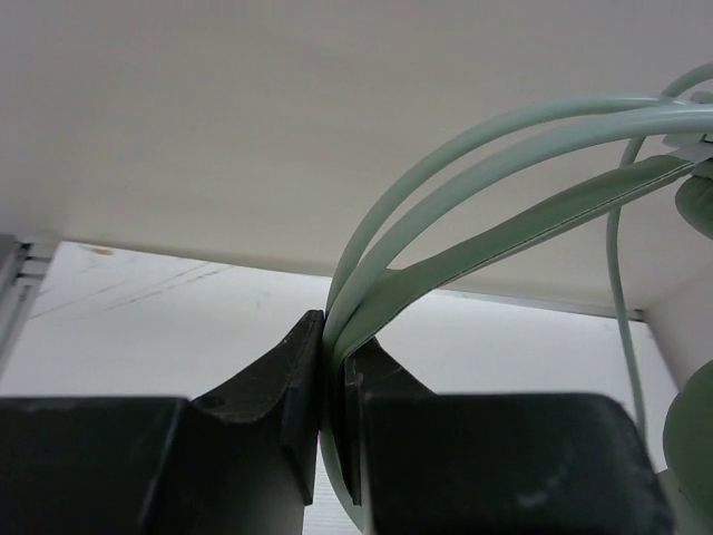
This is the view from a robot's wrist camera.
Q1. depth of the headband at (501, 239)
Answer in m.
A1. About 0.107 m.

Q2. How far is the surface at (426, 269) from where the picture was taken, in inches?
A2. About 4.4 in.

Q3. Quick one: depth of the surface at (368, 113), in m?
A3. About 0.487 m.

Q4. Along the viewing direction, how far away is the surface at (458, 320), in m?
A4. About 0.769 m.

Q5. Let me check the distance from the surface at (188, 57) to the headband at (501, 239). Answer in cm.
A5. About 42.6 cm.

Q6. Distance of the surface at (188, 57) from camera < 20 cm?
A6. No.

